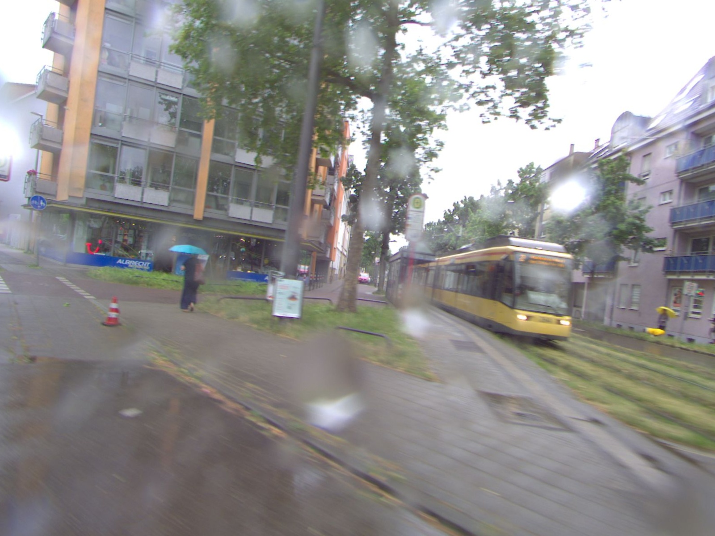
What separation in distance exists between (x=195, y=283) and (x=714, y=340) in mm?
23230

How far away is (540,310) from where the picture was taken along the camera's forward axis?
13.2 metres

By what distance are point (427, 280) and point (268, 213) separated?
442 inches

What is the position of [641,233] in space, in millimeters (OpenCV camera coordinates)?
(16332, -1905, 24462)

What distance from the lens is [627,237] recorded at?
23.2 meters

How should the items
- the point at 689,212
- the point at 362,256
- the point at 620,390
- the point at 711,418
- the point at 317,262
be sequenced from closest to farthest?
the point at 711,418 < the point at 620,390 < the point at 362,256 < the point at 689,212 < the point at 317,262

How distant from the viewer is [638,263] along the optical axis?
97.1 feet

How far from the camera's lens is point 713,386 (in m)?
9.55

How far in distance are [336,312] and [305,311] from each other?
879 millimetres

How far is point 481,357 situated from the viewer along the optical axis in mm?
9180

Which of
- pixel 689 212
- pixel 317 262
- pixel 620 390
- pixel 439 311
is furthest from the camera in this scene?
pixel 317 262

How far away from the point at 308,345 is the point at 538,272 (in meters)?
8.24

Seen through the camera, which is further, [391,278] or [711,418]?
[391,278]

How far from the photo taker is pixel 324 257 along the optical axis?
36.7 m

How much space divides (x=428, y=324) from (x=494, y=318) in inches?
90.7

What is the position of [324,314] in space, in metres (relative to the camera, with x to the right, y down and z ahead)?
(-0.91, 1.27, 12.45)

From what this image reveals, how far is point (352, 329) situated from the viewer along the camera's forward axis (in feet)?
36.0

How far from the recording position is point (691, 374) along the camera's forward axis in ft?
36.2

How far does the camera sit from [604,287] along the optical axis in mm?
37347

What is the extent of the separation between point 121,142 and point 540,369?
20.8 metres

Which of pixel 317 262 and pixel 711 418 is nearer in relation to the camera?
pixel 711 418

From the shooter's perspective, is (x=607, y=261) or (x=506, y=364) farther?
(x=607, y=261)

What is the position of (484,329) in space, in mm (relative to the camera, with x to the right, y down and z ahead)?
(3943, 1851, 13438)
